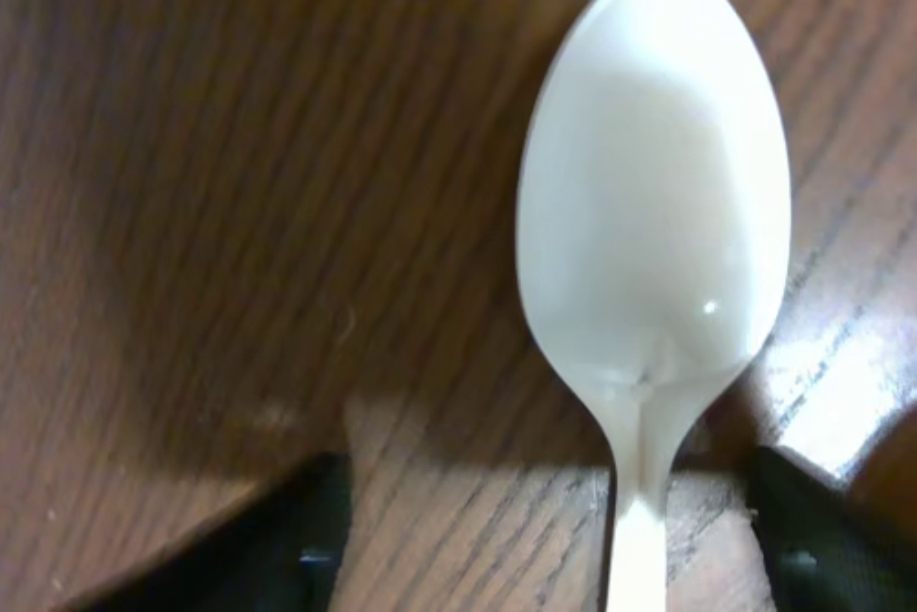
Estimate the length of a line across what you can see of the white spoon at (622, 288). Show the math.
Actual size ≈ 3.8 cm
Endpoints: (519, 288), (782, 288)
Size in pixels = 782 − 519 = 263 px
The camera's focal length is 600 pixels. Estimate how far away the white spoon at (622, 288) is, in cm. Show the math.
Distance = focal length × actual size / size in pixels = 600 × 3.8 / 263 = 8.7 cm
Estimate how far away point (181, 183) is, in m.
0.088
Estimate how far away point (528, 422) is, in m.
0.096
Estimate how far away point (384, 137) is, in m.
0.084
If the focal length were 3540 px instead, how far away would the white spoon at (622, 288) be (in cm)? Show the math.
Distance = focal length × actual size / size in pixels = 3540 × 3.8 / 263 = 51.1 cm
